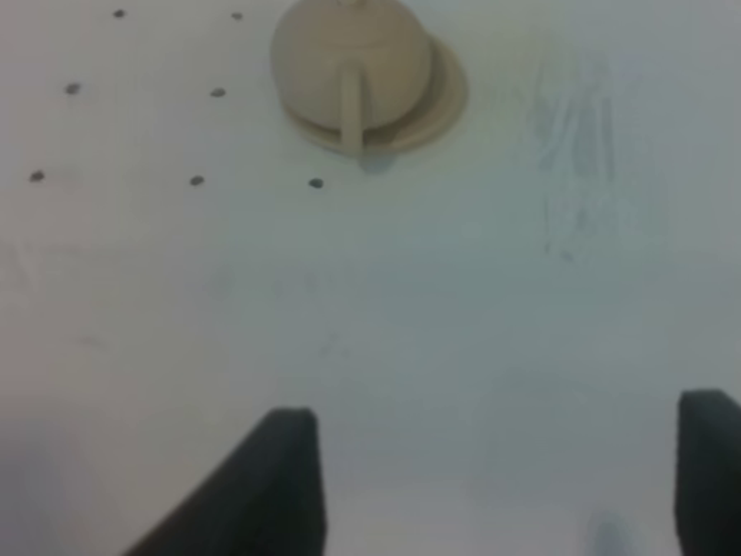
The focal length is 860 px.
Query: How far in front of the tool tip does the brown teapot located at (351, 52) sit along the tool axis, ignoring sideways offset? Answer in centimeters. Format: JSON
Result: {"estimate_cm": 35.0}
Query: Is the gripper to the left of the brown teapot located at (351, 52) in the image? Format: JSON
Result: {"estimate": false}
